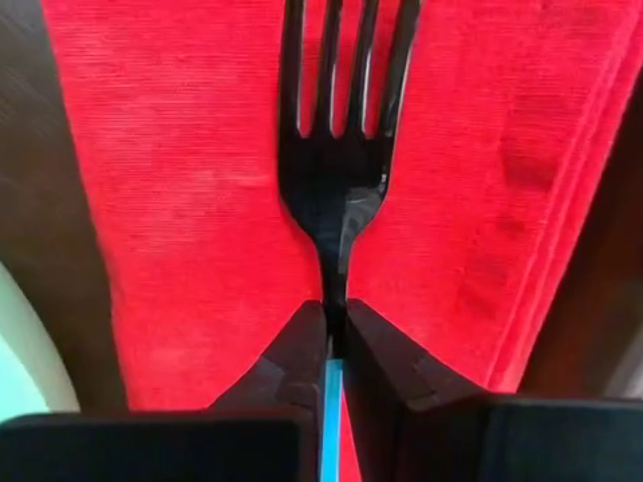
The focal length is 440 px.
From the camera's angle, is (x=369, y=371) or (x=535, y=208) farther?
(x=535, y=208)

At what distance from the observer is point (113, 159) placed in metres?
0.096

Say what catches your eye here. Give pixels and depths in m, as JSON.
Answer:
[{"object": "napkin", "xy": [186, 201], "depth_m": 0.101}, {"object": "fork", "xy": [339, 147], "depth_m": 0.093}]

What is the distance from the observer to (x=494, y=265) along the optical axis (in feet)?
0.368

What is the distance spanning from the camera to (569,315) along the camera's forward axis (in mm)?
121

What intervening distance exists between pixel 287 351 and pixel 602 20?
0.085 m

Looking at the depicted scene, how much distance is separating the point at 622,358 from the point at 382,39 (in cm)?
10.6

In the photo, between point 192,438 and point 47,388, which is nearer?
point 192,438

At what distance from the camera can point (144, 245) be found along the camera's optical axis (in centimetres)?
10.6

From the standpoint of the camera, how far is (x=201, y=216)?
4.07 inches

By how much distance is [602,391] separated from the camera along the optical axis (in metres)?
0.128

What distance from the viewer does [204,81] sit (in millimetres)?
89

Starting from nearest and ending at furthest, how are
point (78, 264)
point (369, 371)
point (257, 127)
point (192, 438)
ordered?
point (192, 438)
point (369, 371)
point (257, 127)
point (78, 264)

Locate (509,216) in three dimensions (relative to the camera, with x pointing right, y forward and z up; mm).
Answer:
(44, 105, 6)

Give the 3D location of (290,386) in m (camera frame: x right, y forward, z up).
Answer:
(-0.005, 0.062, -0.021)

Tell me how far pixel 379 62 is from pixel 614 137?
5.3 centimetres

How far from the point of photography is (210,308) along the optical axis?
0.116m

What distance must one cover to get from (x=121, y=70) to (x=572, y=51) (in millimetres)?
91
